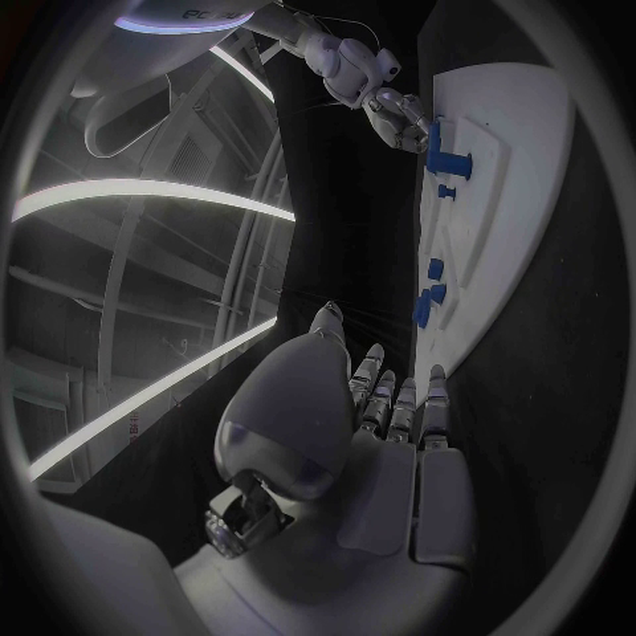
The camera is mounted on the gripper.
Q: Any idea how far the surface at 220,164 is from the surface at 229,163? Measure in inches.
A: It comes to 7.0 inches.
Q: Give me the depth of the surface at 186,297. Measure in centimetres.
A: Approximately 203.9 centimetres.
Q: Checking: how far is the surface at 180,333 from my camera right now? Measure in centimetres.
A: Maybe 211.7 centimetres.
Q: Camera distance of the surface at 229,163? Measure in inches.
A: That's 89.3 inches.
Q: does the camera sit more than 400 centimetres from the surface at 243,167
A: No.
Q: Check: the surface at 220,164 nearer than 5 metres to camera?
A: Yes.
